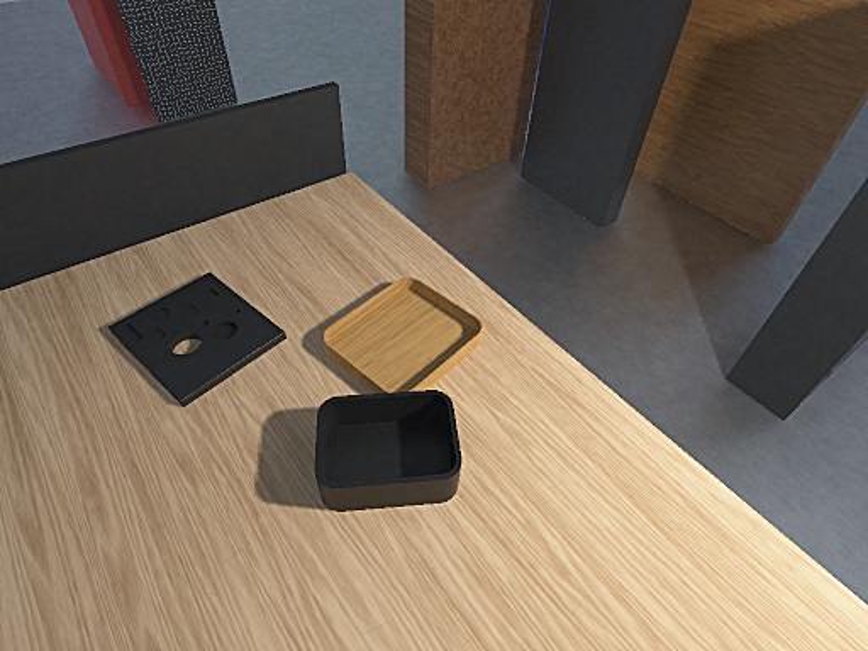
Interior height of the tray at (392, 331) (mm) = 26
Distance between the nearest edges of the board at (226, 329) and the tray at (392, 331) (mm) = 62
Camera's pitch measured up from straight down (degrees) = 43
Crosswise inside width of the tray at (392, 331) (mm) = 166
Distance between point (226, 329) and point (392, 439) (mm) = 319
